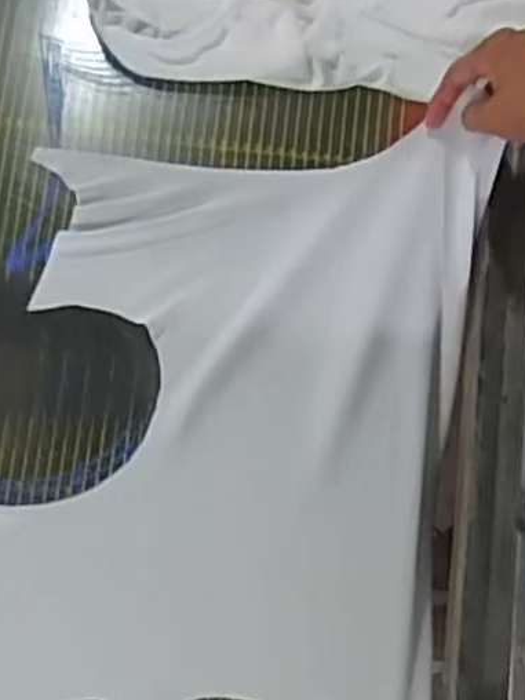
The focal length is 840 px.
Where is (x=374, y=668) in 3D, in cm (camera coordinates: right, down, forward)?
(8.8, 25.0, 64.2)

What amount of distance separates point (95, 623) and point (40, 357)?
22.5 cm

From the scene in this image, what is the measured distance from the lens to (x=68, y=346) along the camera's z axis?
70.5 cm

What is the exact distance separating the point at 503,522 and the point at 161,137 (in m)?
0.43

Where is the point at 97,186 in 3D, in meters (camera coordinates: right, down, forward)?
(-0.143, -0.138, 0.745)

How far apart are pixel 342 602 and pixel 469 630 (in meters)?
0.10

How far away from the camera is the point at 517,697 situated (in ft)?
1.98

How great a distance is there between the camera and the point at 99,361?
2.298ft

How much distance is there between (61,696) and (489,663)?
335mm

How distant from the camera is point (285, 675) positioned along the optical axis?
634 millimetres

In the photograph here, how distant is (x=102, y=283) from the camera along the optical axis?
28.13 inches

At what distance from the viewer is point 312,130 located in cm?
77.2

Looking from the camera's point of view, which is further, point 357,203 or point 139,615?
point 357,203

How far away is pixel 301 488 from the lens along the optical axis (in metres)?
0.69

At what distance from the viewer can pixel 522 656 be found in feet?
2.00

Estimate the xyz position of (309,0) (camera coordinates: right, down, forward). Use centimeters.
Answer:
(3.9, -30.3, 79.8)

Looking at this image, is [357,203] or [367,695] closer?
[367,695]

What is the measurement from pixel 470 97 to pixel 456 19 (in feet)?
0.38

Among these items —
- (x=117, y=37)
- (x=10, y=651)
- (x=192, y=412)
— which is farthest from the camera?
(x=117, y=37)

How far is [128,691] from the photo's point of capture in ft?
2.03

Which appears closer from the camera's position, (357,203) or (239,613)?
(239,613)

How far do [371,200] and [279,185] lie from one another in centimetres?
7.9

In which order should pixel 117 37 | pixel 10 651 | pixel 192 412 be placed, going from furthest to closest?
pixel 117 37 > pixel 192 412 > pixel 10 651
